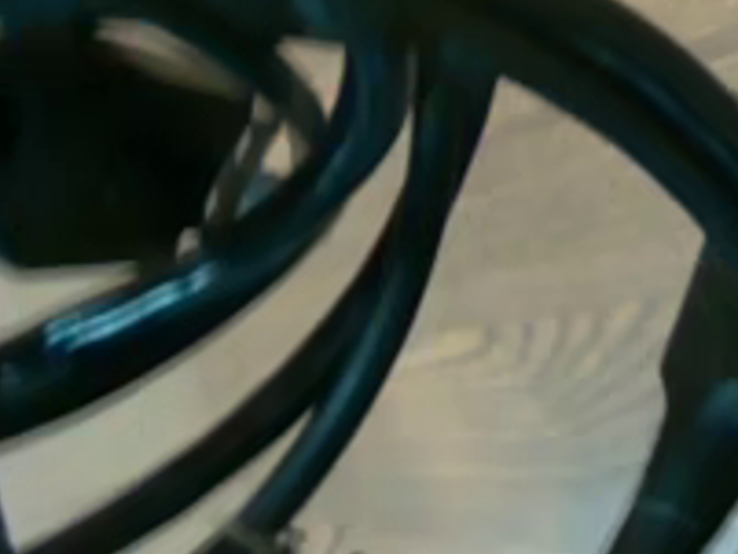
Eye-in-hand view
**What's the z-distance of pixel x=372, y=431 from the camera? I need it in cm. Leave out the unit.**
77.1

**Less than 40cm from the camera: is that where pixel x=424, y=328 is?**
no

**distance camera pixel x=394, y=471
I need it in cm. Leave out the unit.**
75.6

